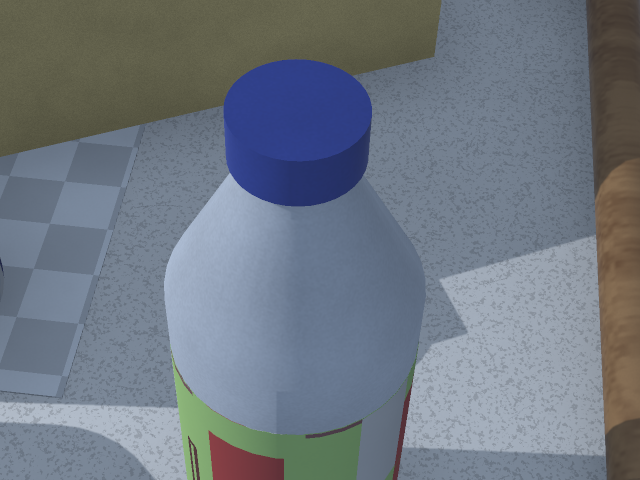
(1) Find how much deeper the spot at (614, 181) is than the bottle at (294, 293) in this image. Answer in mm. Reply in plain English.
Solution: The depth of the spot at (614, 181) exceeds that of the bottle at (294, 293) by 199 millimetres.
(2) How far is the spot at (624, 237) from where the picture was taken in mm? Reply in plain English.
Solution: The depth at the spot at (624, 237) is 421 millimetres.
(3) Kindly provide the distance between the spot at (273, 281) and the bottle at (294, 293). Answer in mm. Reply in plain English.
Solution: Measured in 3D, the distance from the spot at (273, 281) to the bottle at (294, 293) is 5 millimetres.
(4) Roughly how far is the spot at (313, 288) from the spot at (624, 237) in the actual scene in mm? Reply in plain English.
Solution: The spot at (313, 288) and the spot at (624, 237) are 213 millimetres apart.
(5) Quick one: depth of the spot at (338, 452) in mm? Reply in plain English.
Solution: In this image, the depth of the spot at (338, 452) is roughly 275 millimetres.
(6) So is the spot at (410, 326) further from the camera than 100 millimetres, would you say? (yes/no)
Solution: yes
